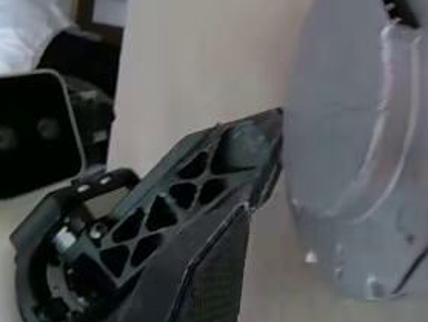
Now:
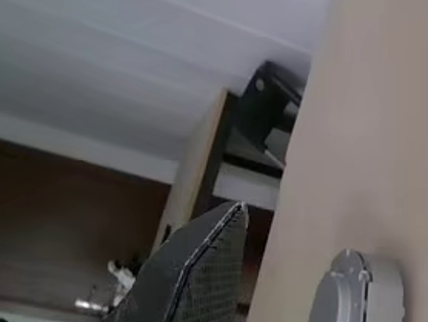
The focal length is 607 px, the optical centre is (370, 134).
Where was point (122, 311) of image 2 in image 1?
on the gripper
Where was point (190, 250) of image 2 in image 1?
on the gripper
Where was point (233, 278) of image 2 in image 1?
on the gripper
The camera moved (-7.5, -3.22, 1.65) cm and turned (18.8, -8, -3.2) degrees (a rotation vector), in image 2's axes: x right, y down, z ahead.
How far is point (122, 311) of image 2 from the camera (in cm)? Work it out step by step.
Same point in image 1: it moves with the camera, so can't triangulate
Depth by eye ≈ 7.5 cm
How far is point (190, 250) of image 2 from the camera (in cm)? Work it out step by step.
Same point in image 1: it moves with the camera, so can't triangulate
Depth by eye ≈ 8.6 cm
